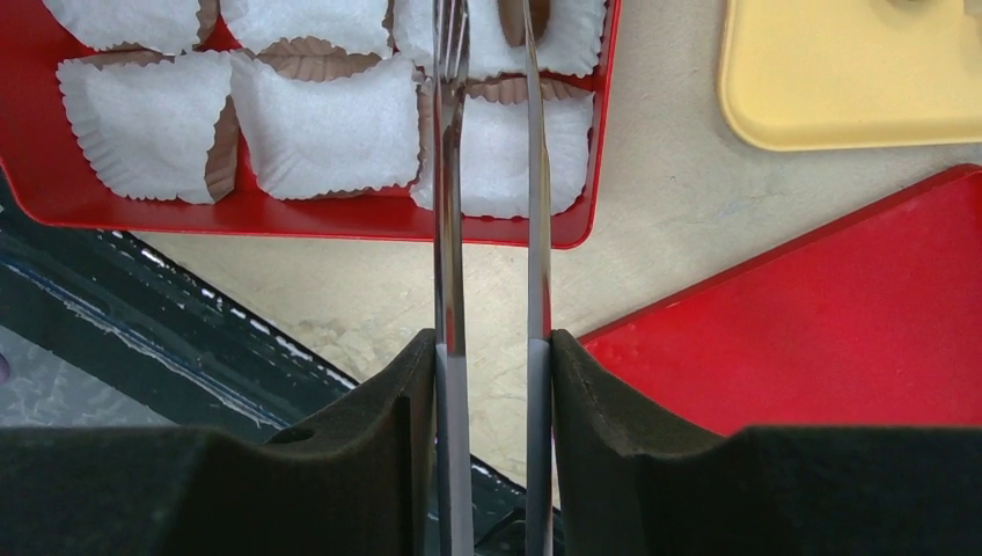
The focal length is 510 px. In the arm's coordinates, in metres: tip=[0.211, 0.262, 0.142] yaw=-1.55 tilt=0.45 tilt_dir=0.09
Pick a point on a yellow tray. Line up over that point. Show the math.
Yellow tray: at (850, 74)
Going straight down, the gripper lands at: (502, 245)
Error right in the image ≈ 0.157 m
Error up in the image ≈ 0.067 m
Image right, in the arm's axes = (cos(yaw), sin(yaw)) = (cos(-1.55), sin(-1.55)) = (0.021, -1.000)
Image up, in the arm's axes = (-sin(yaw), cos(yaw)) = (1.000, 0.021)
Move = error right · image right + error up · image up = 0.157 · (0.021, -1.000) + 0.067 · (1.000, 0.021) = (0.070, -0.156) m
Target = tip + move = (0.211, 0.262) + (0.070, -0.156) = (0.281, 0.106) m
Length of the move = √(0.070² + (-0.156)²) = 0.171 m
Lined up before moving (within 0.02 m)? 0.171 ≥ 0.02, so no
